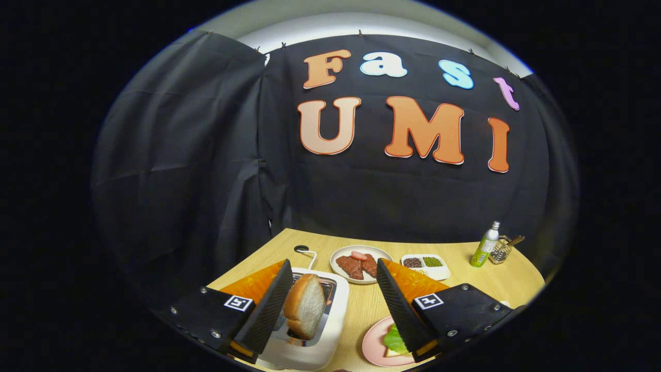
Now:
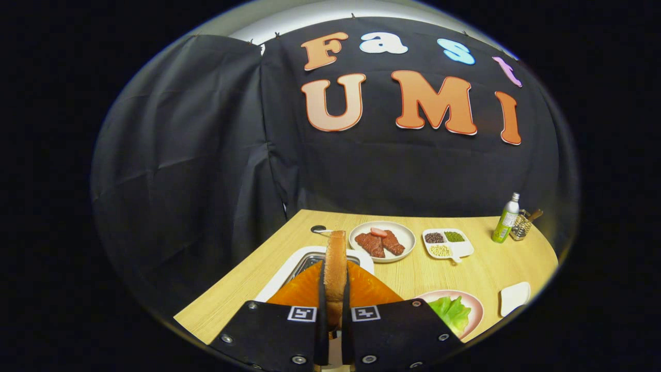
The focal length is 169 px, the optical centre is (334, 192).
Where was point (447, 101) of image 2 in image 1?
[438, 129]
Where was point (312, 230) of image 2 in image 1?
[295, 249]
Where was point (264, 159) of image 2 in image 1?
[253, 175]
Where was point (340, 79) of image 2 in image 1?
[335, 102]
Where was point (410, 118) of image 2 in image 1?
[399, 146]
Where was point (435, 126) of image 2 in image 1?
[422, 155]
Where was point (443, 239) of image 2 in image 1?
[421, 264]
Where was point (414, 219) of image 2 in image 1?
[395, 245]
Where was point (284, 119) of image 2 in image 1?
[278, 137]
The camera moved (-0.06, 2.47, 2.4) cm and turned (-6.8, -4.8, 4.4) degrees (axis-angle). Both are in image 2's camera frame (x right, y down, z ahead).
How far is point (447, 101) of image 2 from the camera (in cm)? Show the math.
Same point in image 1: (438, 129)
Lens distortion: too large to triangulate
Depth ≈ 48.4 cm
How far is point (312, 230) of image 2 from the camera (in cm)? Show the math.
Same point in image 1: (295, 249)
Lens distortion: too large to triangulate
Depth ≈ 60.0 cm
